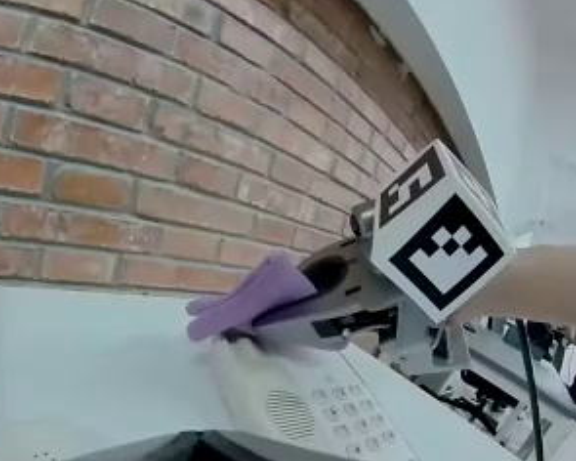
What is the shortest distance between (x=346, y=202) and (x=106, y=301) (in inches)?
24.17

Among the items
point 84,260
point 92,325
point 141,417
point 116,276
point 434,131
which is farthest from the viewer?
point 434,131

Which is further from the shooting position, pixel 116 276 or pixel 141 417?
pixel 116 276

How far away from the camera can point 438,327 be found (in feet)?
0.62

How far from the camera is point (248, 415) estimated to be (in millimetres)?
200

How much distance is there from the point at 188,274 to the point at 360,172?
522mm

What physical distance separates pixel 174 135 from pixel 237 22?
0.739 ft

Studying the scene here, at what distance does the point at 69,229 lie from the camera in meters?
0.33

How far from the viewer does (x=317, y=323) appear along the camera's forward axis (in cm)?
21.6

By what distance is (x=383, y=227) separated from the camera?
0.19 m

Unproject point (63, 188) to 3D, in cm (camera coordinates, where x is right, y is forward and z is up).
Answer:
(-28.8, 31.8, 6.9)

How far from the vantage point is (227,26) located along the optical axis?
445 millimetres

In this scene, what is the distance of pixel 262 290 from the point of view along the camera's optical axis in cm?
23.6

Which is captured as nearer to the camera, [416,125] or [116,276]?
[116,276]

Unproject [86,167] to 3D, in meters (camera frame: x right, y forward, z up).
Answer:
(-0.260, 0.337, 0.097)

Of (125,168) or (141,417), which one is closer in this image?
(141,417)

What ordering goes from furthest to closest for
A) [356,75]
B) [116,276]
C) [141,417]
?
[356,75] → [116,276] → [141,417]

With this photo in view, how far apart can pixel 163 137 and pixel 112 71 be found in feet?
0.39

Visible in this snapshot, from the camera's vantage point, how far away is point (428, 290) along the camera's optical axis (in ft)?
0.58

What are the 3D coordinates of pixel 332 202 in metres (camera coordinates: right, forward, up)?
(0.108, 0.743, 0.068)

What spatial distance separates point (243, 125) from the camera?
1.671 feet

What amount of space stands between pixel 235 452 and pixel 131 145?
411 mm

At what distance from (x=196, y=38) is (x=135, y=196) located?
26.2 cm
